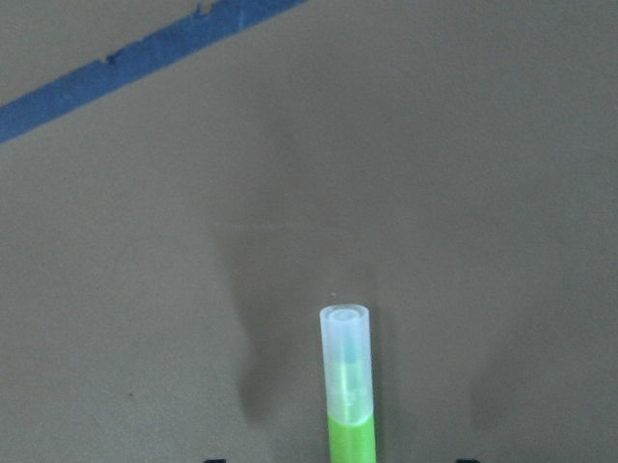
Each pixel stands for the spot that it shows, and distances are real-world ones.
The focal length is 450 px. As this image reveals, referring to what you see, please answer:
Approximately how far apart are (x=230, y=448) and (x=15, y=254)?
10.0 cm

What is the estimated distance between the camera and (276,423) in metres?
0.16

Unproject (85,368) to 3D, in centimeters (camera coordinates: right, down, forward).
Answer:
(-7.8, 4.7, 15.6)

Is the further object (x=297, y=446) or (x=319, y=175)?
(x=297, y=446)

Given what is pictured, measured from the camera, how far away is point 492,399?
0.523ft

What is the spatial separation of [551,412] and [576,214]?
0.236 feet

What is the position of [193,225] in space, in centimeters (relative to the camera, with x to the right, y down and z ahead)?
(-3.7, -0.3, 14.5)

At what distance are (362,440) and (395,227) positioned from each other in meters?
0.07

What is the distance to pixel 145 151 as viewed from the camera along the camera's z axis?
0.459 feet

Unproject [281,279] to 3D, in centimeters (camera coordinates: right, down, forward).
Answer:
(-0.9, 1.5, 14.9)

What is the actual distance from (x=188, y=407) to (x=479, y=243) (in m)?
0.12

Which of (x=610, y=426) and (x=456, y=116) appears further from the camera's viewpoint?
(x=610, y=426)

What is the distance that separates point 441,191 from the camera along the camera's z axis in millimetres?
143

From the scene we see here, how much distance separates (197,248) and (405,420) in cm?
9.5

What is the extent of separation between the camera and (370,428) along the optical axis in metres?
0.15

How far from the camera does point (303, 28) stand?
0.13 metres

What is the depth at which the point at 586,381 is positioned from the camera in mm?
158

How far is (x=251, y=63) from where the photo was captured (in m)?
0.14

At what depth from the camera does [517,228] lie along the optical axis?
0.478ft

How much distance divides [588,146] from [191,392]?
0.507 ft

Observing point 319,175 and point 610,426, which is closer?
point 319,175
